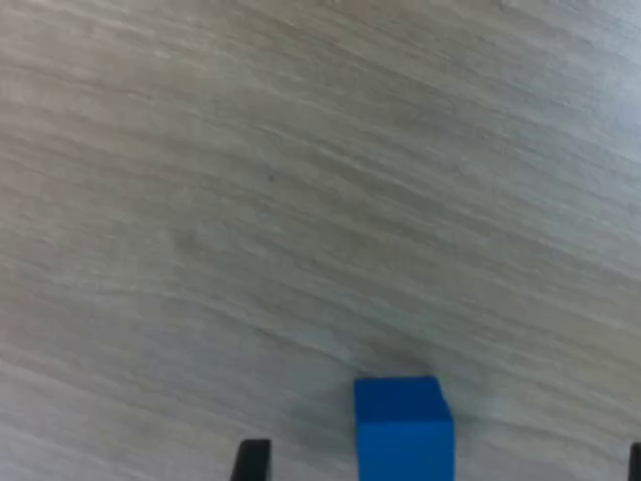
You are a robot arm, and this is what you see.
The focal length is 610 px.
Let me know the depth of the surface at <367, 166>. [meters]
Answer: Maybe 0.169 m.
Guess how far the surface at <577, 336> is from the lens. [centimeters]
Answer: Approximately 18.1 cm.
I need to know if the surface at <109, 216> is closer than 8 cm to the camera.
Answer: No
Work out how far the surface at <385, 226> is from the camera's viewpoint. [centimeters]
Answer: 17.3 cm, roughly.
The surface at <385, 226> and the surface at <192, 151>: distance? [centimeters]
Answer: I get 5.7 cm.
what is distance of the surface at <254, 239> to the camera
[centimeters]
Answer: 17.4 cm.
